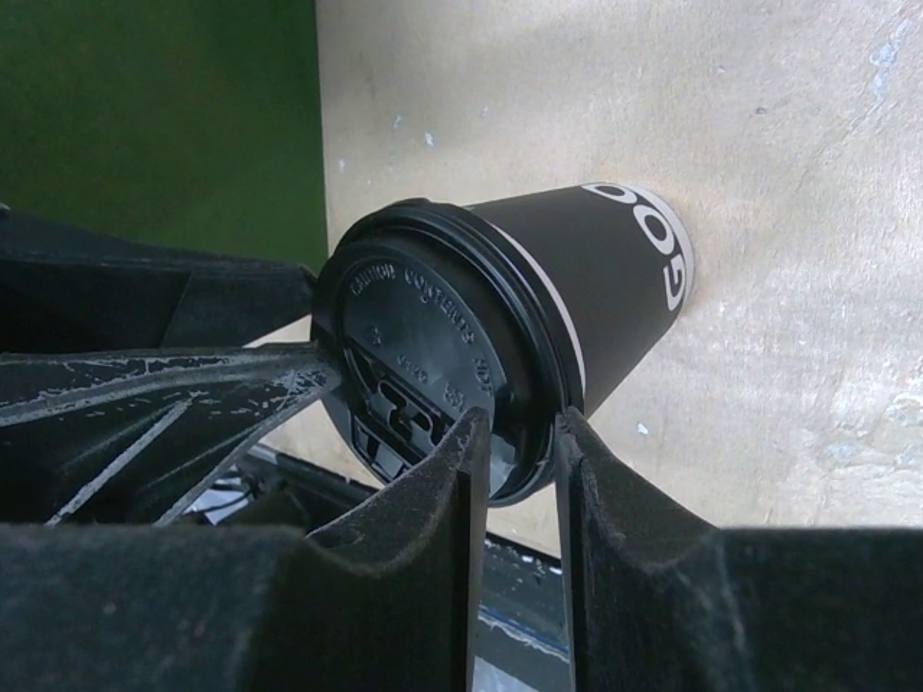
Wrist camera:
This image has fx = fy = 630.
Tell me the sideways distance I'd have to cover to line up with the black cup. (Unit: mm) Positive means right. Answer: -6
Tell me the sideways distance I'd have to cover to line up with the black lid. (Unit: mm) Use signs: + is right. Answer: -25
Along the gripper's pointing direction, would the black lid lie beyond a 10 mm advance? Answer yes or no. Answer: yes
